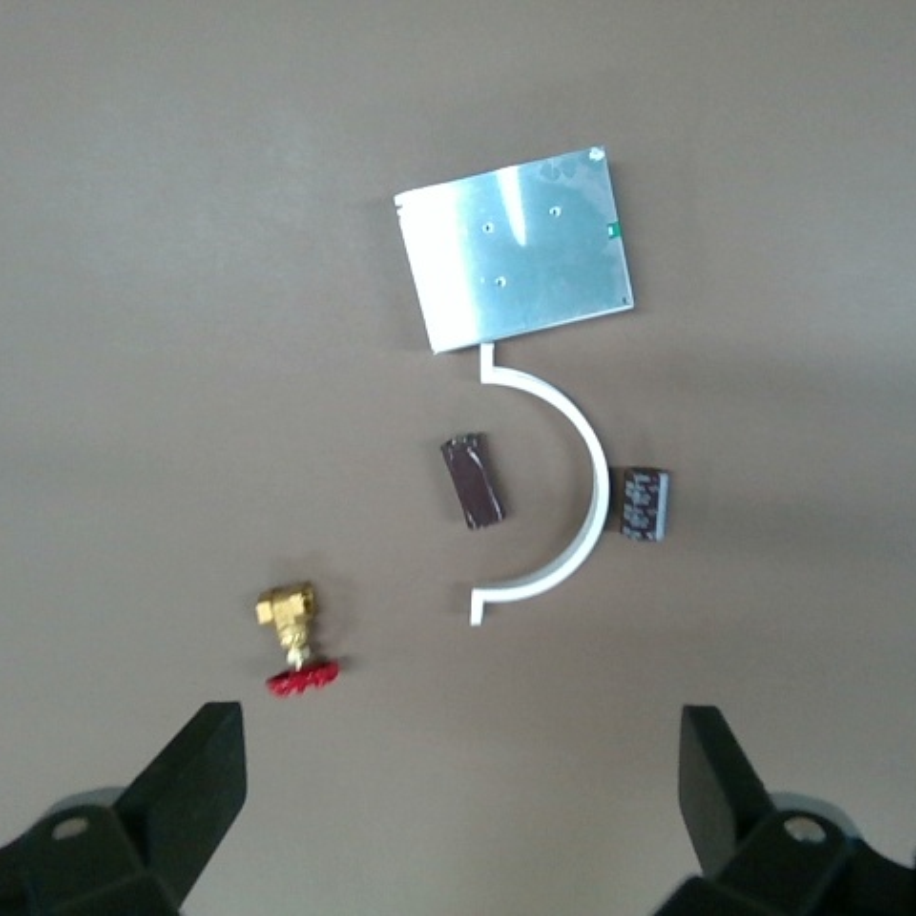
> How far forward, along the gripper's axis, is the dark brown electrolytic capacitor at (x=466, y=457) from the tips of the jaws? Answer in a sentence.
For the fingertips to be even with the dark brown electrolytic capacitor at (x=466, y=457), the arm must advance 33.8 centimetres.
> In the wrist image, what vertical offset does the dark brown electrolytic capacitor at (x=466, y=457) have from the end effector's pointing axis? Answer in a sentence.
On the wrist cam picture, the dark brown electrolytic capacitor at (x=466, y=457) is away from where the fingers aim, vertically, by 3.9 centimetres up.
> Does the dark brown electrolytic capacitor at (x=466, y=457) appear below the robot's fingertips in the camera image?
No.
